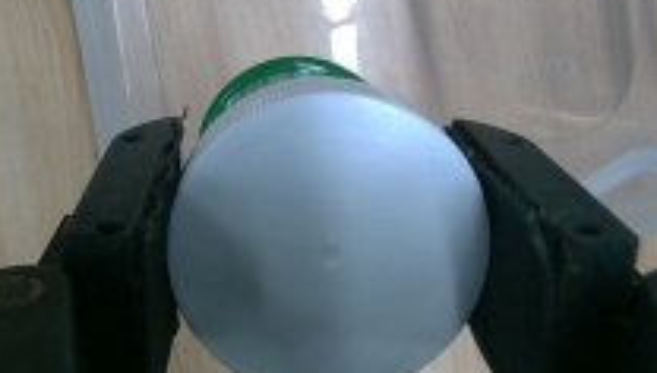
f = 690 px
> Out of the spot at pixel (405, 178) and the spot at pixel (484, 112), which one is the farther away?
spot at pixel (484, 112)
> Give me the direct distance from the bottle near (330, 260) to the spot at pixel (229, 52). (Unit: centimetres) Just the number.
16.7
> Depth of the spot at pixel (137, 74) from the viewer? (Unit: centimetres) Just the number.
23.6
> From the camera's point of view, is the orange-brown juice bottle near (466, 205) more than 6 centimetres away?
not in this picture
